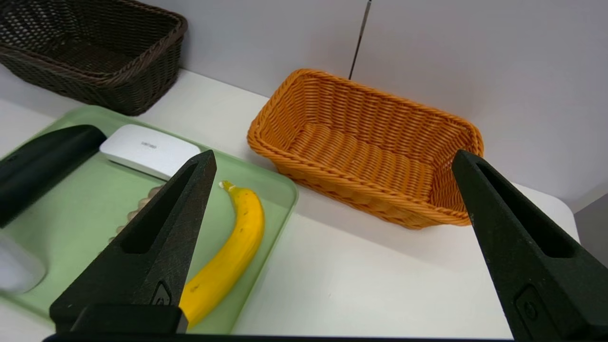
Q: Estimate depth: the spot at [225, 39]. Give it in centimeters.
A: 51cm.
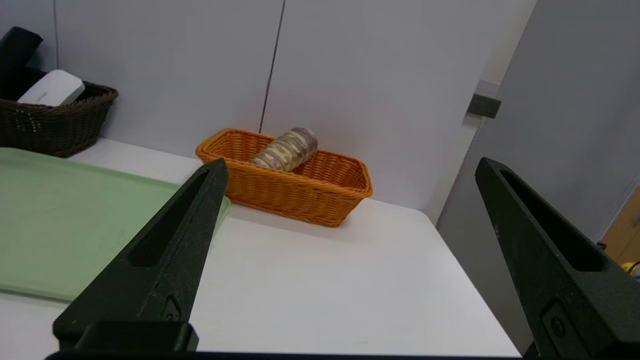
Q: Estimate depth: the spot at [205, 88]. Give it in centimeters.
A: 64cm.
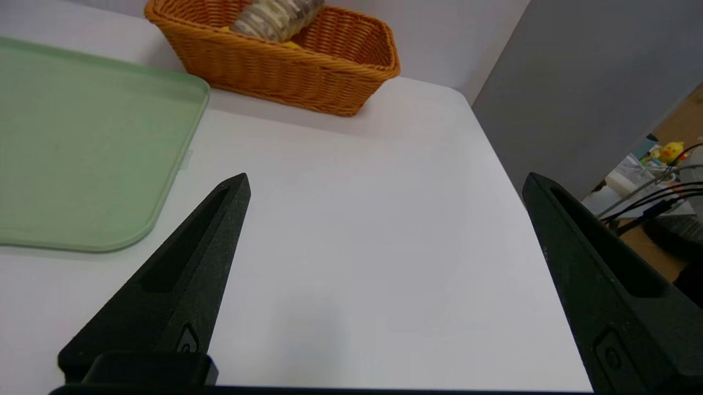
Q: Estimate depth: the spot at [215, 180]. Give it in centimeters.
A: 35cm.
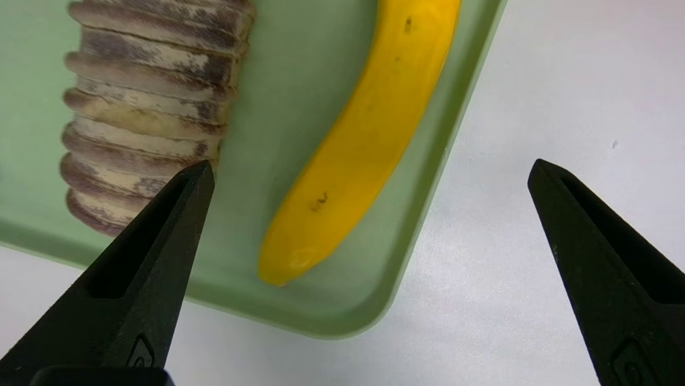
Q: Estimate depth: the spot at [1, 49]. Give it in centimeters.
A: 19cm.
